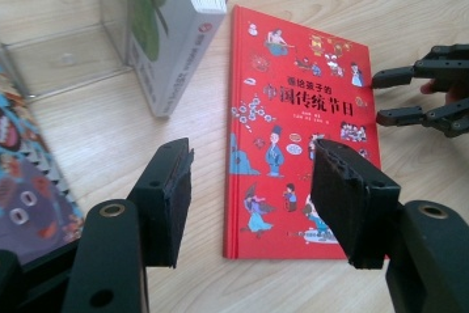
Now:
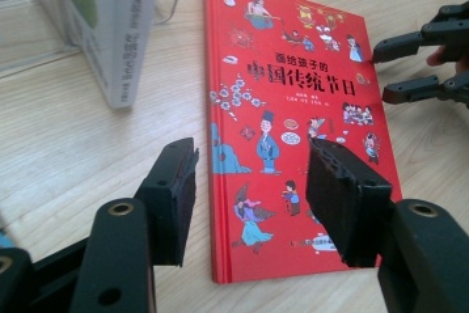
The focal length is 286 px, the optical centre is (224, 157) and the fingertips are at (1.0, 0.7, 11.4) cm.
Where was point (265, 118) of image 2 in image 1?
[274, 131]
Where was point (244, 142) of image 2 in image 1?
[256, 149]
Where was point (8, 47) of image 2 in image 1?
[81, 65]
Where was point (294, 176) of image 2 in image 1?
[294, 180]
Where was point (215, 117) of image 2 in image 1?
[234, 128]
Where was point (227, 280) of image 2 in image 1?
[234, 257]
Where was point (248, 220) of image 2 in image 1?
[254, 212]
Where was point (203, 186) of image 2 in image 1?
[220, 183]
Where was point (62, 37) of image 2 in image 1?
[120, 58]
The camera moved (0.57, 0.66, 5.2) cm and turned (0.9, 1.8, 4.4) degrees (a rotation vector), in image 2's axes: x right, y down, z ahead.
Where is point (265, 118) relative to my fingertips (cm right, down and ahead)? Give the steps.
Same point in image 1: (274, 131)
Lens distortion: small
Without the rotation = (274, 131) rotated by (-0.9, -1.8, -4.4) degrees = (263, 132)
Disparity in y = 132 - 118 = 14 px
Pixels from centre = 132 - 157 = -25 px
Depth = (focal length * move down - pixels from centre * move ahead) / disparity = (286 * 0.66 - (-25) * 5.2) / 14 = (188.76 - (-130)) / 14 = 318.76 / 14 = 22.8 cm
Right of the camera = (x - centre x) * depth / focal length = (265 - 224) * 22.8 / 286 = 3.3 cm
Down from the camera = (y - centre y) * depth / focal length = (118 - 157) * 22.8 / 286 = -3.1 cm
Offset = (right, down, depth) - fingertips = (3.3, -3.1, 22.8) - (1.0, 0.7, 11.4) = (2.3, -3.8, 11.4) cm
Between the fingers? no
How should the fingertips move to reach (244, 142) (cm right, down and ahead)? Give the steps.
Same point in image 1: (256, 149)
Lens distortion: small
Without the rotation = (256, 149) rotated by (-0.9, -1.8, -4.4) degrees = (246, 151)
Disparity in y = 151 - 142 = 9 px, too small to triangulate
Estimated depth ~ 20.7 cm
Right of the camera = (x - centre x) * depth / focal length = (244 - 224) * 20.7 / 286 = 1.4 cm
Down from the camera = (y - centre y) * depth / focal length = (142 - 157) * 20.7 / 286 = -1.1 cm
Offset = (right, down, depth) - fingertips = (1.4, -1.1, 20.7) - (1.0, 0.7, 11.4) = (0.4, -1.8, 9.3) cm
Between the fingers? no
